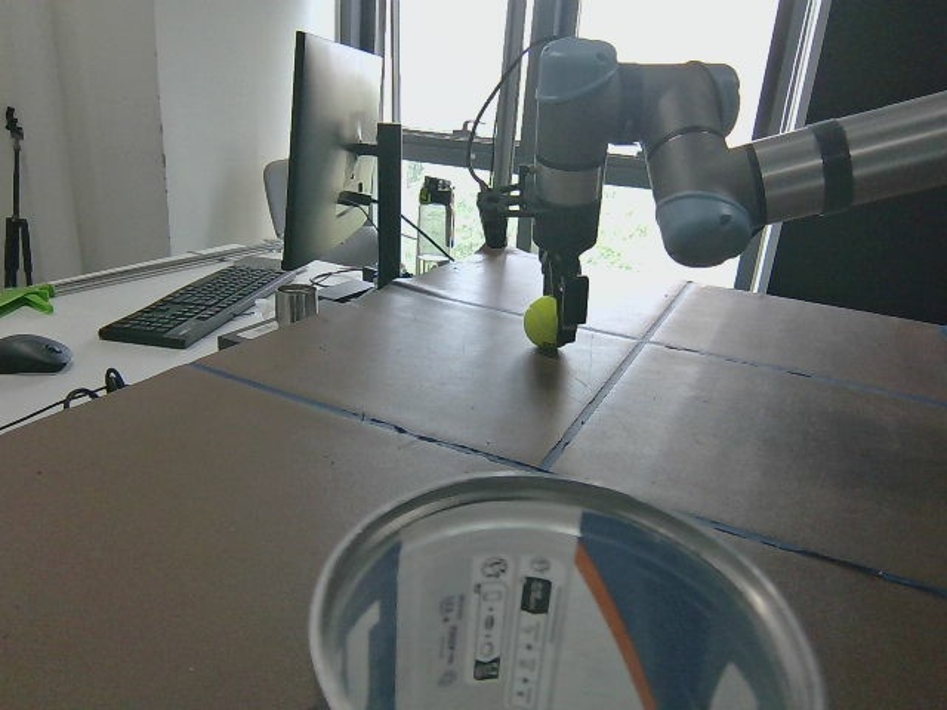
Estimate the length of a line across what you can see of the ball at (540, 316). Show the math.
True size ~ 6.0 cm
Opposite edges: (540, 298), (540, 346)
Size in the image = 346 - 298 = 48 px
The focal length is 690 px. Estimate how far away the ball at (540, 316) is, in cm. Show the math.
Distance from the camera = focal length * true size / size in the image = 690 * 6.0 / 48 = 86.2 cm
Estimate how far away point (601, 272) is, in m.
1.268
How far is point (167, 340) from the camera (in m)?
1.025
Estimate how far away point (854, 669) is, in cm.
39.2
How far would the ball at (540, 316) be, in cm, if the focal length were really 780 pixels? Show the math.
Distance from the camera = focal length * true size / size in the image = 780 * 6.0 / 48 = 97.5 cm
